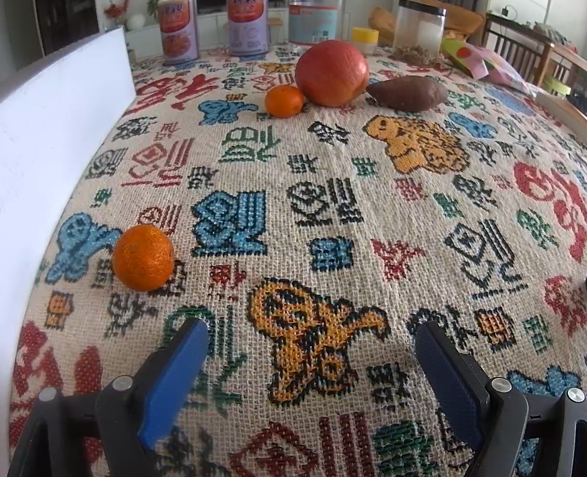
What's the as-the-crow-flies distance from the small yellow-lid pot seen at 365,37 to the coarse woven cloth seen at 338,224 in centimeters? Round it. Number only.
41
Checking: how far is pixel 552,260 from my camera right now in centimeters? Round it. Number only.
14
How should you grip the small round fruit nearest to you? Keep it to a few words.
Gently, without squeezing hard
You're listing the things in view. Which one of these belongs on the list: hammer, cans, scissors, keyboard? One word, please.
Cans
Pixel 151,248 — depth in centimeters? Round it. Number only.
12
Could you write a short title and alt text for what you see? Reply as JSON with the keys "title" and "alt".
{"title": "Fruit on a patterned tablecloth", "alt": "Two small orange citrus fruits, a larger round red fruit and a brown tapered item on a woven cloth with colourful motifs, with cans and jars behind."}
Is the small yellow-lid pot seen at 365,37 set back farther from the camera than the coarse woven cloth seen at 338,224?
yes
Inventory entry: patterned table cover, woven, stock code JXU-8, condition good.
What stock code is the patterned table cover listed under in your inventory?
JXU-8
